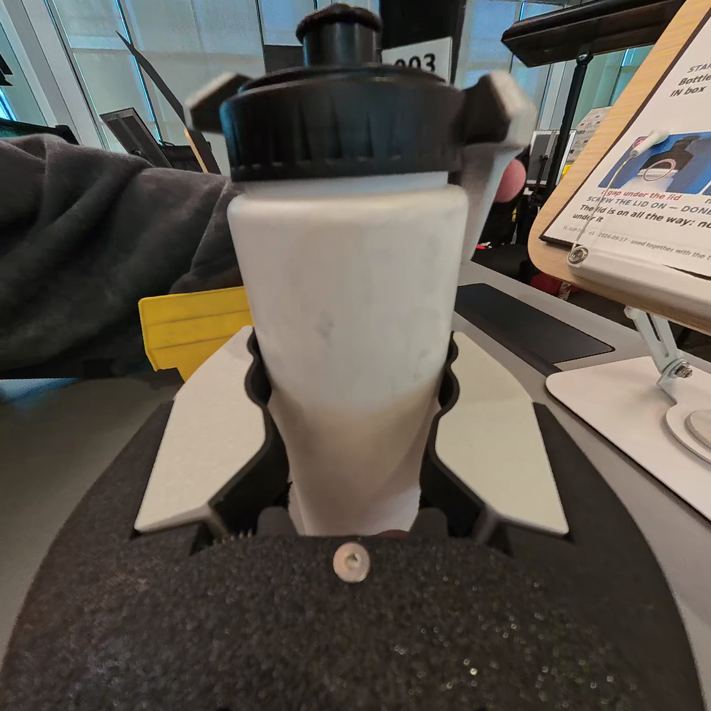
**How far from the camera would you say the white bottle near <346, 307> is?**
Around 7.5 cm

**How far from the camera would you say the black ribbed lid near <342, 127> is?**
Around 5.8 cm

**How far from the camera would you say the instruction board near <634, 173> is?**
Around 20.5 cm

